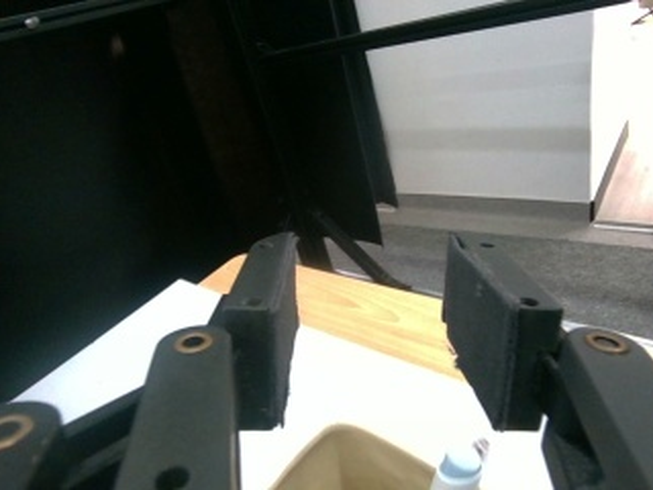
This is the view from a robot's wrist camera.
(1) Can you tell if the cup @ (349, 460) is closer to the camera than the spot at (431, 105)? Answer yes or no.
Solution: yes
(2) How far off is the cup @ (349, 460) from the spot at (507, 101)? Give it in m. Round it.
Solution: Looks like 1.50 m.
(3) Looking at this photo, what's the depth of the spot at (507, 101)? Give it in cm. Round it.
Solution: Estimated at 146 cm.
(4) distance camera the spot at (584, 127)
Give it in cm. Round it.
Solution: 137 cm from the camera.
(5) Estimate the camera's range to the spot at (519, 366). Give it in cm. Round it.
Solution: Estimated at 7 cm.
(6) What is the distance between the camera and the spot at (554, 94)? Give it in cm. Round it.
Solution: The camera is 137 cm from the spot at (554, 94).
